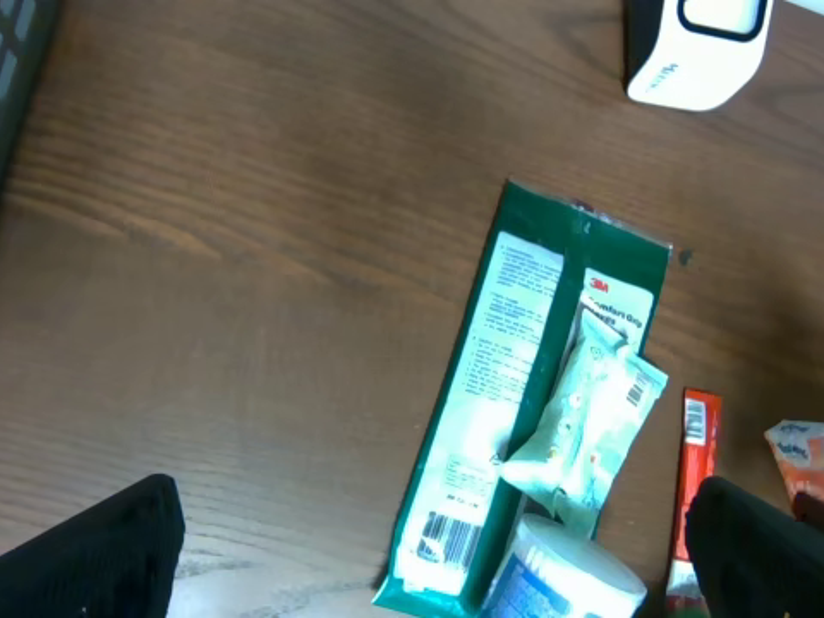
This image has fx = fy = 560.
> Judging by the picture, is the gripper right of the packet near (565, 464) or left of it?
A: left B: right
A
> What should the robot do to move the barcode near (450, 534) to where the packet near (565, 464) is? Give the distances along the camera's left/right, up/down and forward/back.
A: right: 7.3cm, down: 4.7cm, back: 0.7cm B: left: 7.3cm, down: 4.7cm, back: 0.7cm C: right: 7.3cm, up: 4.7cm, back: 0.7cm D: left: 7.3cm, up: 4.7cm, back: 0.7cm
C
